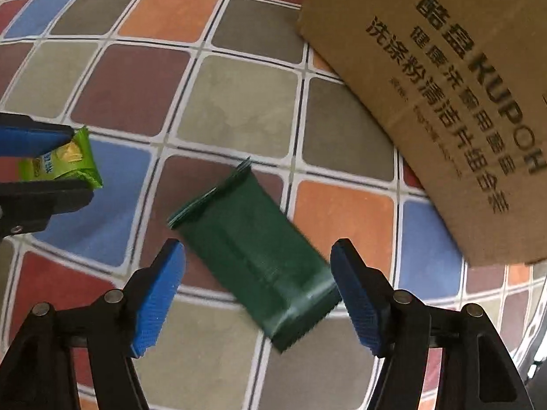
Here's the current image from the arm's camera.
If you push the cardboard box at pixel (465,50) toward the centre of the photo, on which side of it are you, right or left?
right
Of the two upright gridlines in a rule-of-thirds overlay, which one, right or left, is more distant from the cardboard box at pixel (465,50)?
left
